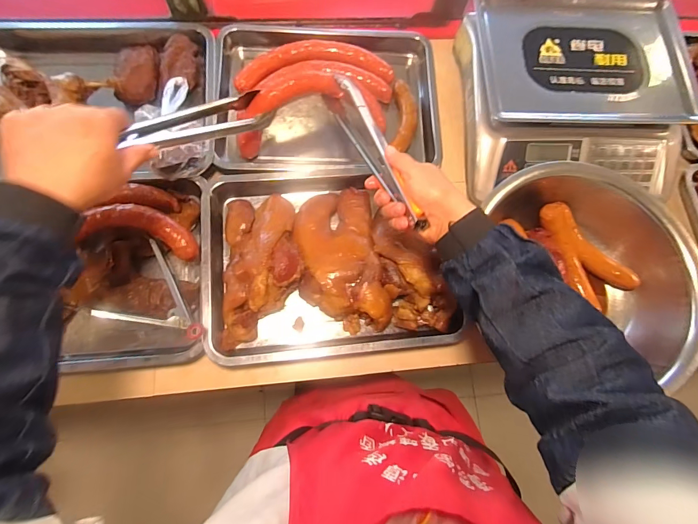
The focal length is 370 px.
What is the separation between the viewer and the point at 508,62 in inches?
23.09

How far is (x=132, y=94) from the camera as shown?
2.015 feet

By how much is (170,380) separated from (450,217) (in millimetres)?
445

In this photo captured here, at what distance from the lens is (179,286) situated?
1.709 ft

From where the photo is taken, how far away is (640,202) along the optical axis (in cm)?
56.8

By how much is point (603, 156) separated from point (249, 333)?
2.035ft

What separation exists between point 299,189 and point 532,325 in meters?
0.43

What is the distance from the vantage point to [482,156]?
59.9cm

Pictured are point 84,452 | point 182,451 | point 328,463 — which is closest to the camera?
point 328,463

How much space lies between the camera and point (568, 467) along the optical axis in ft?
0.97

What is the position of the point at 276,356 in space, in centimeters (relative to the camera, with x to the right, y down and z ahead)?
(-10.3, 13.5, 52.9)

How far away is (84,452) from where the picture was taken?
118.7 cm

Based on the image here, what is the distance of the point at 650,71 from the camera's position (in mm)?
600

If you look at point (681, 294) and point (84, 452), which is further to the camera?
point (84, 452)

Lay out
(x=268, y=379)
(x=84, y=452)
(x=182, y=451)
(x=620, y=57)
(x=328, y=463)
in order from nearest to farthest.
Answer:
(x=328, y=463)
(x=268, y=379)
(x=620, y=57)
(x=84, y=452)
(x=182, y=451)

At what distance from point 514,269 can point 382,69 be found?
474mm

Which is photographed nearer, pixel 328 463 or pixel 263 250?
pixel 328 463

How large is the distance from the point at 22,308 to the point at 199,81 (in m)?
0.51

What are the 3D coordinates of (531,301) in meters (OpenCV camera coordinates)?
(0.174, 0.038, 0.356)

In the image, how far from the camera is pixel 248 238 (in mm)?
563

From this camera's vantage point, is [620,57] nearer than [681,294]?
No

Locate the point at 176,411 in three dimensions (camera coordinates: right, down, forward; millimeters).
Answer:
(-650, 565, 1405)

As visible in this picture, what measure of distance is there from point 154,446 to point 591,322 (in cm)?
146.2
